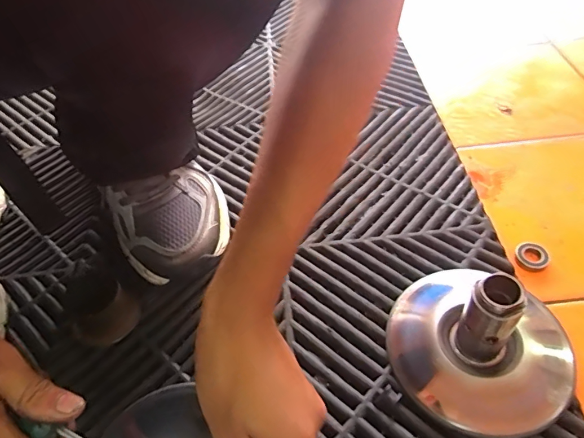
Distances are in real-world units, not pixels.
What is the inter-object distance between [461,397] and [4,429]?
0.966ft

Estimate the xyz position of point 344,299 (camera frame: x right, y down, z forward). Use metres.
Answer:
(0.046, 0.071, 0.382)

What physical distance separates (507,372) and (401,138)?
0.957 ft

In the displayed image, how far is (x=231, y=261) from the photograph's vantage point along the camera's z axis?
0.273 meters

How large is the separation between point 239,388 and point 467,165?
35.5 cm

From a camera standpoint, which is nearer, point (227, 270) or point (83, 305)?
point (227, 270)

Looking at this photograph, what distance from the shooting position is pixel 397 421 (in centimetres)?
31.2

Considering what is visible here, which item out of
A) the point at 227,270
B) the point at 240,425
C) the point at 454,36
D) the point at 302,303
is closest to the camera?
the point at 240,425

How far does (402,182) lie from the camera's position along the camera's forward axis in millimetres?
469

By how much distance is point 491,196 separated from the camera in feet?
1.446

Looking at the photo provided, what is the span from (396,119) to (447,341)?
0.304 m

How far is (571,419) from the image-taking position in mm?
299

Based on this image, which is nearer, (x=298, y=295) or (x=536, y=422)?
(x=536, y=422)

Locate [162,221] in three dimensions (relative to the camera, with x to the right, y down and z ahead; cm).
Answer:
(-11.6, 0.2, 38.9)

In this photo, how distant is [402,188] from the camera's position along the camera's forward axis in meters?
0.464

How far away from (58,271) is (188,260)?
0.145 meters

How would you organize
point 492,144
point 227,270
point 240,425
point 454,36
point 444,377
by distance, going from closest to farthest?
point 240,425, point 227,270, point 444,377, point 492,144, point 454,36

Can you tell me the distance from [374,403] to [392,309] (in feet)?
0.265

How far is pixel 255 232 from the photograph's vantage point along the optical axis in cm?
27.0

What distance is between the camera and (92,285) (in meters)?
0.410

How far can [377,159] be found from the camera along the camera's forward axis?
50.2 centimetres

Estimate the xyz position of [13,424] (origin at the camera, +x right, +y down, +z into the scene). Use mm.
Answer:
(-165, 122, 257)

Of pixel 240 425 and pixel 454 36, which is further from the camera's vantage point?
pixel 454 36
